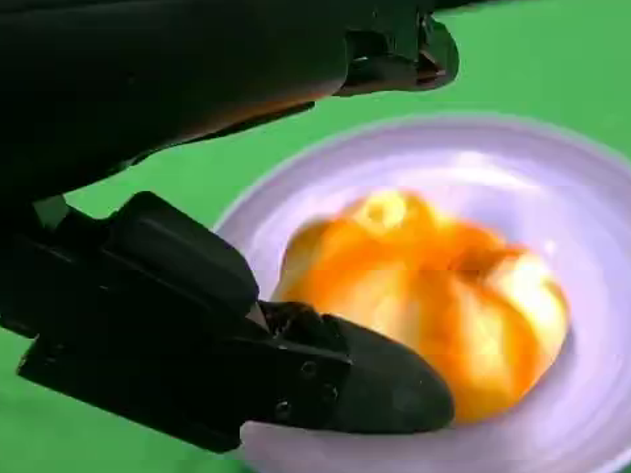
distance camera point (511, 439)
~162 millimetres
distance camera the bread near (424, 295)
~161 millimetres
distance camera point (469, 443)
~164 millimetres
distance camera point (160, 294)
~87 millimetres
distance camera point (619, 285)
~191 millimetres
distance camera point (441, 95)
~330 millimetres
